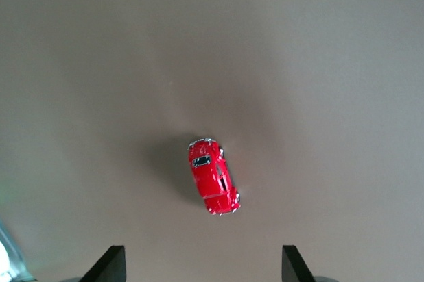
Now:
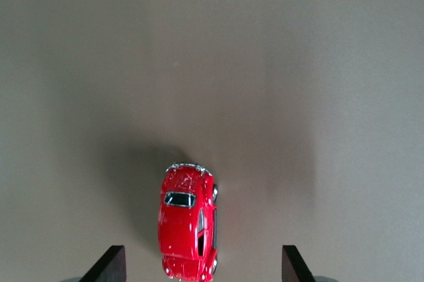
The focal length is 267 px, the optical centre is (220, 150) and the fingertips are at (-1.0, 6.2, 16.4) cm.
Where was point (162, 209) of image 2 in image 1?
[194, 173]
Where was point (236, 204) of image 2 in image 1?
[237, 154]
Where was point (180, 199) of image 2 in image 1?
[201, 161]
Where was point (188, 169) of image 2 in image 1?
[200, 143]
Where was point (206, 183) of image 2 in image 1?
[213, 147]
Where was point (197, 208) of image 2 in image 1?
[213, 162]
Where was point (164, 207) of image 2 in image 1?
[194, 170]
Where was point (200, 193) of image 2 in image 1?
[212, 153]
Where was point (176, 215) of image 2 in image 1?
[203, 171]
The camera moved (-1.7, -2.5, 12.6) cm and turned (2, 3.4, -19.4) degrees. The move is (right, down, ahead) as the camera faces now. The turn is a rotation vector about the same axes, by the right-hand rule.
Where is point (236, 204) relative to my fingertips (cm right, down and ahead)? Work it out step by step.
In image 1: (237, 154)
Lens distortion: small
Without the rotation = (237, 154) rotated by (-2, -3.4, 19.4) degrees = (218, 166)
Parallax in y = 166 - 204 = -38 px
Pixels from centre = 166 - 150 = 16 px
Depth = (focal length * move down - pixels from centre * move ahead) / parallax = (267 * (-2.5) - 16 * 12.6) / (-38) = (-667.5 - 201.6) / (-38) = -869.1 / (-38) = 22.9 cm
Right of the camera = (x - centre x) * depth / focal length = (236 - 220) * 22.9 / 267 = 1.4 cm
Down from the camera = (y - centre y) * depth / focal length = (204 - 150) * 22.9 / 267 = 4.6 cm
Offset = (right, down, depth) - fingertips = (1.4, 4.6, 22.9) - (-1.0, 6.2, 16.4) = (2.4, -1.6, 6.5) cm
Would the fingertips close on that exact spot? no
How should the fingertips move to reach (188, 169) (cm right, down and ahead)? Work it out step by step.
In image 1: (200, 143)
Lens distortion: small
Without the rotation = (200, 143) rotated by (-2, -3.4, 19.4) degrees = (186, 143)
Parallax in y = 143 - 169 = -26 px
Pixels from centre = 143 - 150 = -7 px
Depth = (focal length * move down - pixels from centre * move ahead) / parallax = (267 * (-2.5) - (-7) * 12.6) / (-26) = (-667.5 - (-88.2)) / (-26) = -579.3 / (-26) = 22.3 cm
Right of the camera = (x - centre x) * depth / focal length = (188 - 220) * 22.3 / 267 = -2.7 cm
Down from the camera = (y - centre y) * depth / focal length = (169 - 150) * 22.3 / 267 = 1.6 cm
Offset = (right, down, depth) - fingertips = (-2.7, 1.6, 22.3) - (-1.0, 6.2, 16.4) = (-1.7, -4.6, 5.9) cm
Would the fingertips close on that exact spot? no
